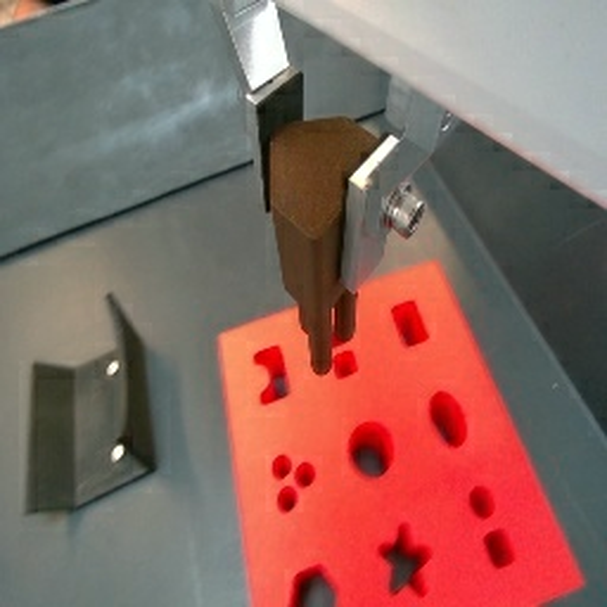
Prompt: Depth to the point at <84, 48>, please. Round it.
Response: 16 inches

Prompt: In this picture, how far from the camera is the point at <100, 214>? Round it.
Response: 20 inches

Prompt: From where this photo was taken, how far away is the point at <129, 148>? Round it.
Response: 19 inches

Prompt: distance camera the point at <368, 299>
Round it.
Response: 14 inches

Prompt: Quick check: how far is the point at <368, 299> from the point at <259, 231>? Round it.
Response: 7 inches

